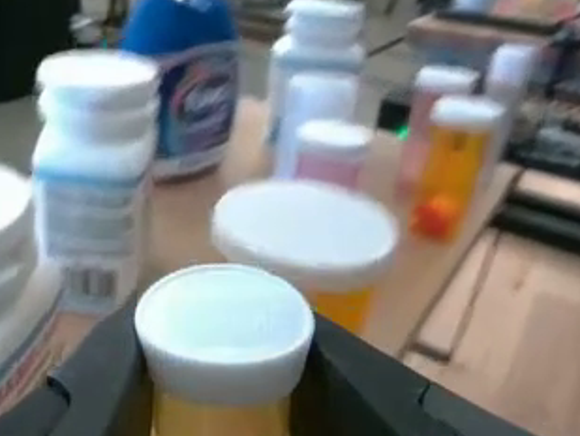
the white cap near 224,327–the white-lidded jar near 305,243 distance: 2.3 inches
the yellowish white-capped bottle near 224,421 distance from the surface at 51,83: 5.2 inches
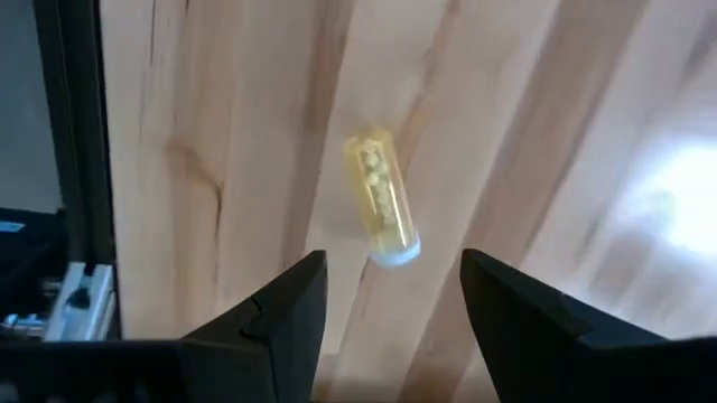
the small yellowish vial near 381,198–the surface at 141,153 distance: 4.5 inches
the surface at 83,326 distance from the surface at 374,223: 6.5 inches
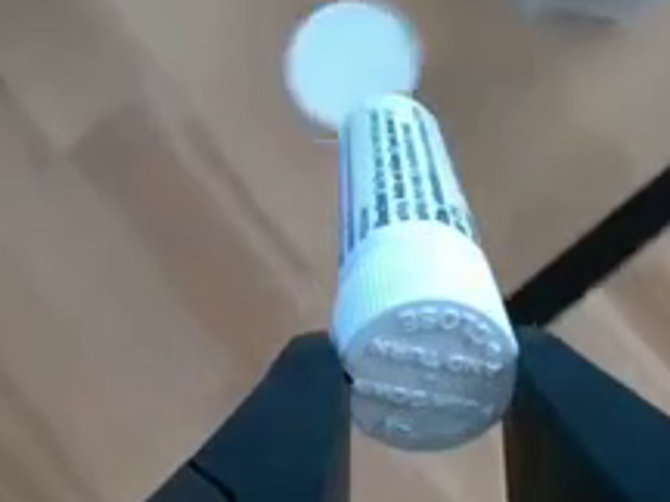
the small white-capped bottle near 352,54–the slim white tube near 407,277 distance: 4.2 inches
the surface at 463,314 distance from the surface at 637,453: 1.0 inches
